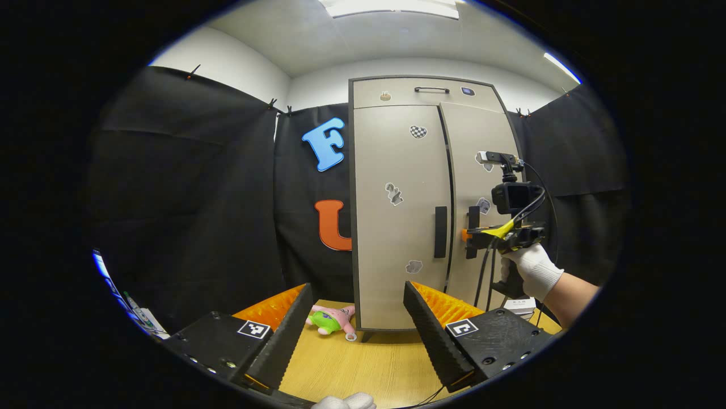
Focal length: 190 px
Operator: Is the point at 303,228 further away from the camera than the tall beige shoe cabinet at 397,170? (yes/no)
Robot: yes
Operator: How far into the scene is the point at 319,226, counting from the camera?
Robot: The depth at the point at 319,226 is 974 millimeters.
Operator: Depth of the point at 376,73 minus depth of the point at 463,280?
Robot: Depth-wise, the point at 376,73 exceeds the point at 463,280 by 799 millimeters.
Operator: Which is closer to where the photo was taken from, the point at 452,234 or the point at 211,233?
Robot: Weighing the point at 452,234 against the point at 211,233 for camera distance, the nearer is the point at 452,234.
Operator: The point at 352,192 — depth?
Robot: From the viewpoint of this photo, the point at 352,192 is 461 millimeters away.
